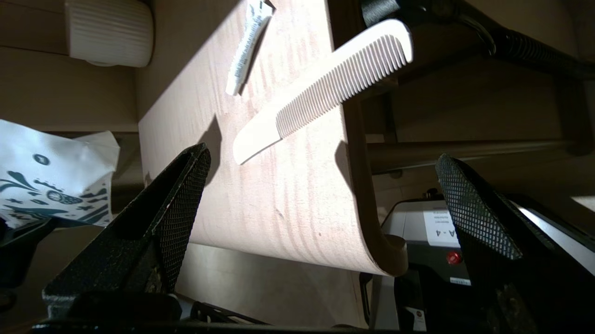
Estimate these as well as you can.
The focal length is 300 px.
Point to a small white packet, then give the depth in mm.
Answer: (246, 43), 212 mm
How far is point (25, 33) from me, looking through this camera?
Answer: ~432 mm
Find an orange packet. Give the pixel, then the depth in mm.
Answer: Can't see any orange packet
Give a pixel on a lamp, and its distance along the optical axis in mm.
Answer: Lamp not visible
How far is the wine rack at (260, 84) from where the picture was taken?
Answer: No wine rack in view
